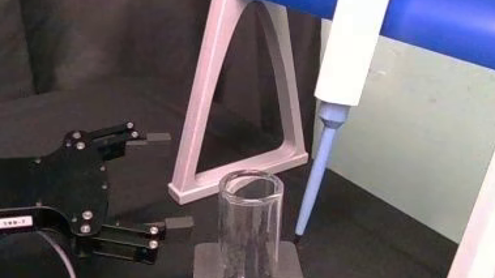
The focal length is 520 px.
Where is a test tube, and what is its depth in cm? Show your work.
Position in the image: (248, 192)
Opposite edges: (223, 266), (274, 266)
Size in the image = 274 - 223 = 51 px
Real size ≈ 1.4 cm
Distance from the camera = focal length · real size / size in the image = 520 · 1.4 / 51 = 14.3 cm
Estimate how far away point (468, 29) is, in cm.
28.1
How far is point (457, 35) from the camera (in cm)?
28.6
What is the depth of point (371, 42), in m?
0.31
